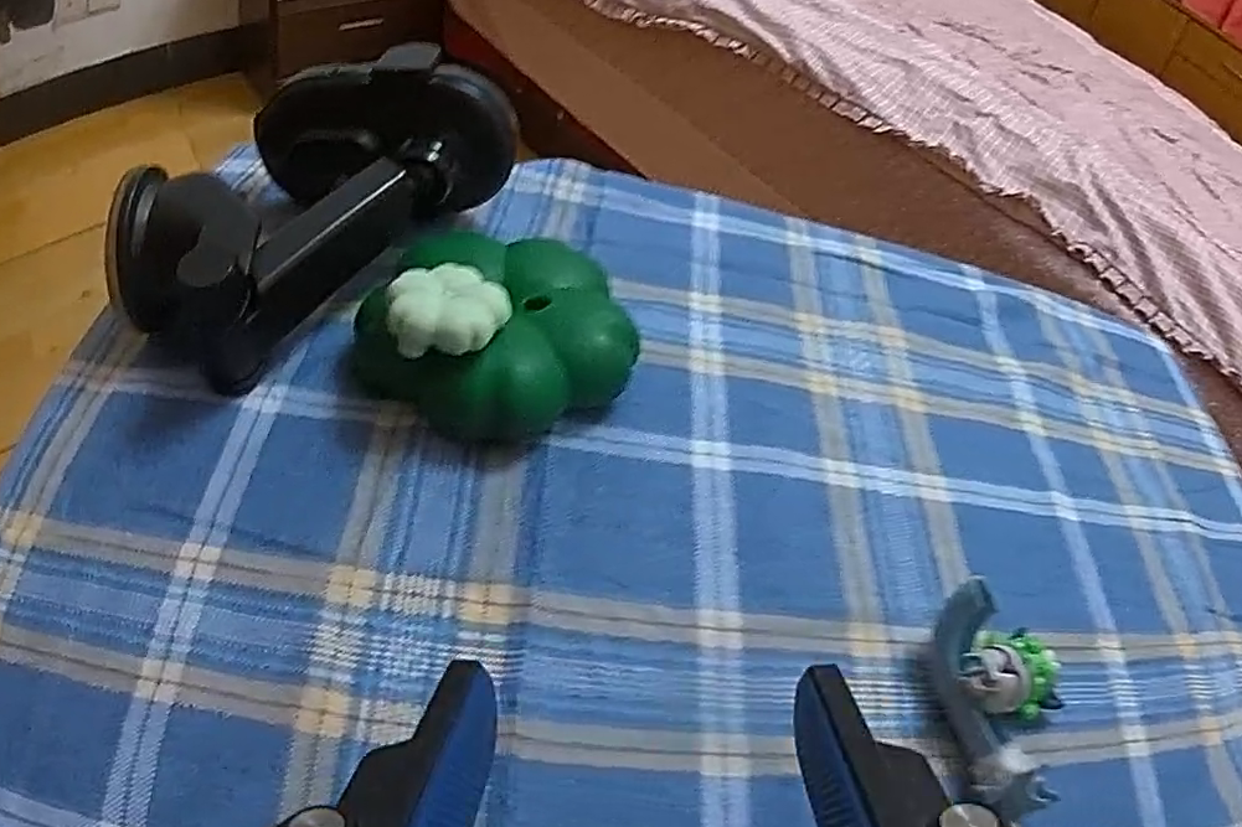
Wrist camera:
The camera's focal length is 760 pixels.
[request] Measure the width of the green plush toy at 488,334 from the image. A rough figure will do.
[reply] ~4 in.
